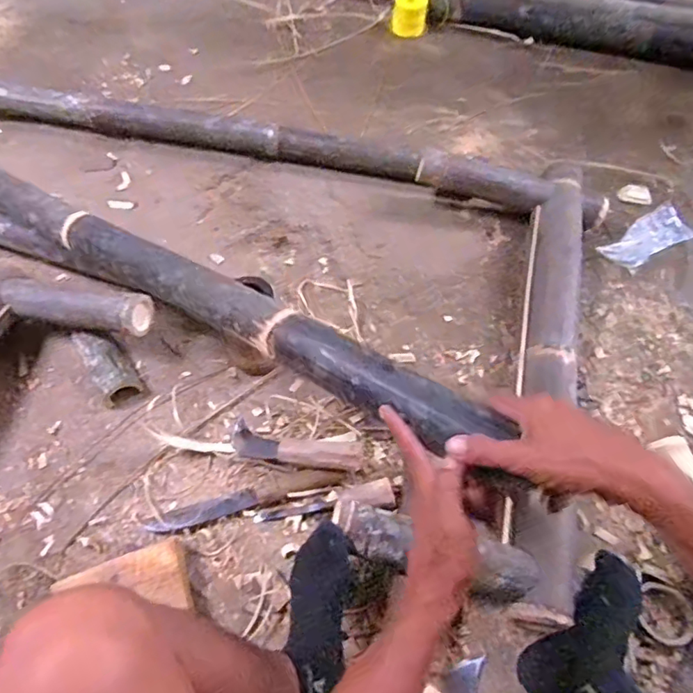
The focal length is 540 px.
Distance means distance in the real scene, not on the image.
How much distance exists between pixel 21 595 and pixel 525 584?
697 millimetres

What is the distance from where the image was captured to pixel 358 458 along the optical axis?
77.6 centimetres

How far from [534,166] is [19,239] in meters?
1.036

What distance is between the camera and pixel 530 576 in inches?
27.17

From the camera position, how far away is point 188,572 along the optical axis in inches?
28.69

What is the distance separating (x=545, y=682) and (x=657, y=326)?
0.666 meters

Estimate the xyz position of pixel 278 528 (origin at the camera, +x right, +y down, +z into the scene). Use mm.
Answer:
(-103, 273, 780)

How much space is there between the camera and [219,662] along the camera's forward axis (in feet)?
1.484

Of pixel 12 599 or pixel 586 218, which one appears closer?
pixel 12 599

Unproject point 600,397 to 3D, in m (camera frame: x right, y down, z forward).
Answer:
(0.422, 0.090, 0.928)

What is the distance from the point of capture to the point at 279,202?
112.7 cm

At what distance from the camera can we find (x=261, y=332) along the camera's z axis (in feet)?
1.953

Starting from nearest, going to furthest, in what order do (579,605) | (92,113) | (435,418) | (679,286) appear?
1. (435,418)
2. (579,605)
3. (679,286)
4. (92,113)

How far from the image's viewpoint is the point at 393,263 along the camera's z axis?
106.3 centimetres

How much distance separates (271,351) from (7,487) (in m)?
0.536

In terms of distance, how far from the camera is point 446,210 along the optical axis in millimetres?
1115

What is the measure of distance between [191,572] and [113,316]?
427 millimetres

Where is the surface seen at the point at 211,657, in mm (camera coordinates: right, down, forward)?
(-119, 274, 448)

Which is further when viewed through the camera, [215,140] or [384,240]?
[215,140]

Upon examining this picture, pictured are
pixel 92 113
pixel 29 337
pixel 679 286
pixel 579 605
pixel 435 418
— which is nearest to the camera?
pixel 435 418

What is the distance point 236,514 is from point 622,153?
1174 millimetres

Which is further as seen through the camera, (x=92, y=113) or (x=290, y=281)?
(x=92, y=113)

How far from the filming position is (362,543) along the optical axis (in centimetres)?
66.7
